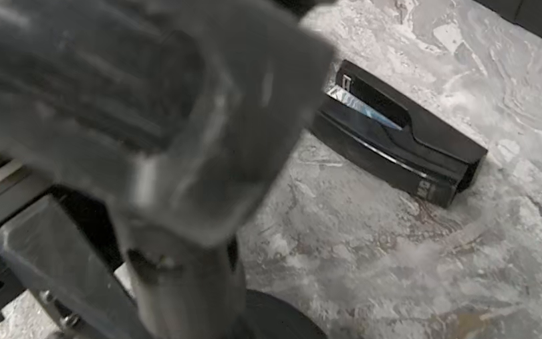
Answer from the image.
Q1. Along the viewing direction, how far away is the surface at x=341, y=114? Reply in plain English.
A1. Roughly 29.2 cm from the viewpoint.

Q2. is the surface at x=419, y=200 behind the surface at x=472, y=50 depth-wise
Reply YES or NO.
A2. NO

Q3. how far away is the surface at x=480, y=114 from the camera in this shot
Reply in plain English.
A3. I'd say 32.4 cm.

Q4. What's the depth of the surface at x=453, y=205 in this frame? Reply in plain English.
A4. Approximately 28.3 cm.

